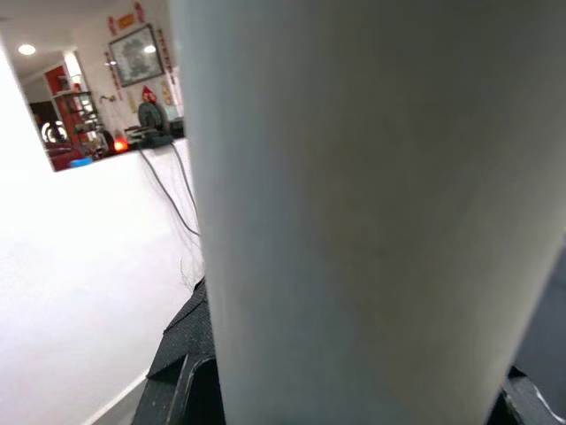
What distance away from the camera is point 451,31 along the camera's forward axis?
4.1 cm

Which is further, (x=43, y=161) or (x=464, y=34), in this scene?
(x=43, y=161)

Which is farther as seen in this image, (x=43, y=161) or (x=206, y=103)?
(x=43, y=161)

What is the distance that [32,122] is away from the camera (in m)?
0.931

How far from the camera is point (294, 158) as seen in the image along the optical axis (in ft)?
0.152

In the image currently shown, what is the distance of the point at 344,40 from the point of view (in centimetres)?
4.3

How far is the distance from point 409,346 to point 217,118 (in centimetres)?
4.2

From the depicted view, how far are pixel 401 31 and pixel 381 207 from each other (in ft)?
0.069

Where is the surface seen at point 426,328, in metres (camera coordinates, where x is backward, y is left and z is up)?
(-0.050, -0.020, -0.016)

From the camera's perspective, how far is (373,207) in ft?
0.152

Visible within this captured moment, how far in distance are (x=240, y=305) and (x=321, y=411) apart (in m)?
0.022

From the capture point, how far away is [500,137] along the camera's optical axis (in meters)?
0.045

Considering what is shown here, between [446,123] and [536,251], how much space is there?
0.022 meters

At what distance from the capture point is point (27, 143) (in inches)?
36.53

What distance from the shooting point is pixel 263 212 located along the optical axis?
0.159ft

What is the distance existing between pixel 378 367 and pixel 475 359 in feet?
0.047

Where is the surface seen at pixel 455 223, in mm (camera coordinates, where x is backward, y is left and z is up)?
(-46, -22, -2)

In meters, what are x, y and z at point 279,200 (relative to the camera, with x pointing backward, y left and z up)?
(-0.048, 0.001, 0.001)

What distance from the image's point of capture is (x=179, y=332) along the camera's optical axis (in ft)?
0.243
